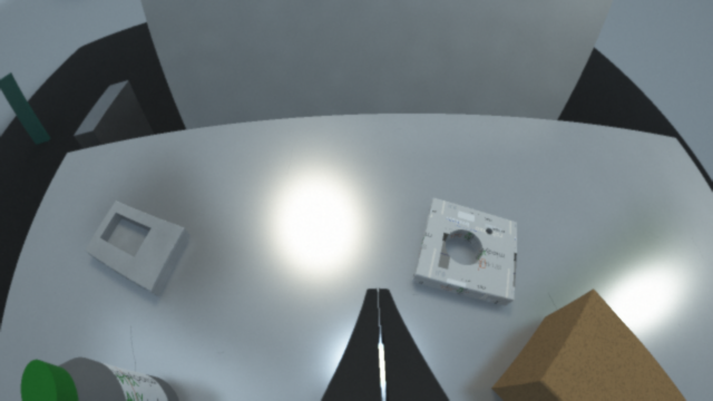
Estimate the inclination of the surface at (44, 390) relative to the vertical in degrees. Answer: 90
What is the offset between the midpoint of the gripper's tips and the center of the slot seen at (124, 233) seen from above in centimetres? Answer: 20.1
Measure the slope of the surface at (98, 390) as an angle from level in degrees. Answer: 62
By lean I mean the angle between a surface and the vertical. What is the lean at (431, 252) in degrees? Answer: 90
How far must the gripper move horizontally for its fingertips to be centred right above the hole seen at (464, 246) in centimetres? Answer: 7.2
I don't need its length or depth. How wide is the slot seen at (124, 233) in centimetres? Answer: 2.7
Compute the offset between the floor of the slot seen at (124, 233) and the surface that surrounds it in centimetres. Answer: 1.0
